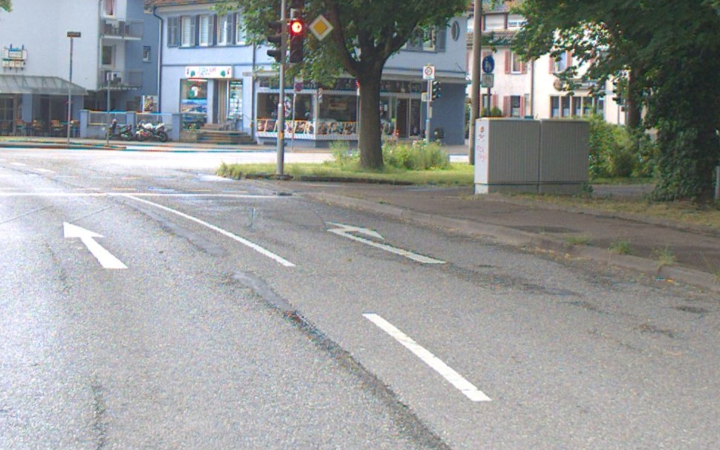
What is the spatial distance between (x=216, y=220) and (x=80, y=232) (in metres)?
2.45

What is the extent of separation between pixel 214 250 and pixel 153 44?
2598 inches

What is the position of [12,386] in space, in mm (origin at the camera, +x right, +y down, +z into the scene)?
(-1936, 862, 7123)

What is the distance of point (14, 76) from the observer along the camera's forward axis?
71142 millimetres

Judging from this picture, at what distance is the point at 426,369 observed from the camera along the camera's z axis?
777 centimetres

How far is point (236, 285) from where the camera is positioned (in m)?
11.2

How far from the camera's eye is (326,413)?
6.74 meters

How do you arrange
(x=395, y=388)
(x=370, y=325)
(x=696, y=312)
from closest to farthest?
1. (x=395, y=388)
2. (x=370, y=325)
3. (x=696, y=312)

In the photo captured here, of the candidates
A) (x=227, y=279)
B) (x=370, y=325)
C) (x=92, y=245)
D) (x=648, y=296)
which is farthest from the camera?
(x=92, y=245)

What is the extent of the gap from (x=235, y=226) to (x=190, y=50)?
54.7m

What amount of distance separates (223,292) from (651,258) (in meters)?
4.38

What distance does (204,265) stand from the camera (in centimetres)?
1254

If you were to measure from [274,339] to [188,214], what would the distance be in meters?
9.59

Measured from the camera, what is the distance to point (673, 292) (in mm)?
11212

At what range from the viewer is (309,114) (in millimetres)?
63493

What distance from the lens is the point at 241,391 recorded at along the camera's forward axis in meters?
7.17

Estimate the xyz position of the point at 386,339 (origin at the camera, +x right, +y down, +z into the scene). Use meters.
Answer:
(0.17, 0.73, 8.82)

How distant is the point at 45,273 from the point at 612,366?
19.4 ft

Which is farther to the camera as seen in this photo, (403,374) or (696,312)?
(696,312)

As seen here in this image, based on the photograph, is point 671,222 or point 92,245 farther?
point 671,222

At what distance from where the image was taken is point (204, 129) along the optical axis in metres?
66.5

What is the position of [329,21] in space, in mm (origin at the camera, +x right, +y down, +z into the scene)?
(-764, -4948, 32516)

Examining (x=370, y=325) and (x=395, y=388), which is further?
(x=370, y=325)
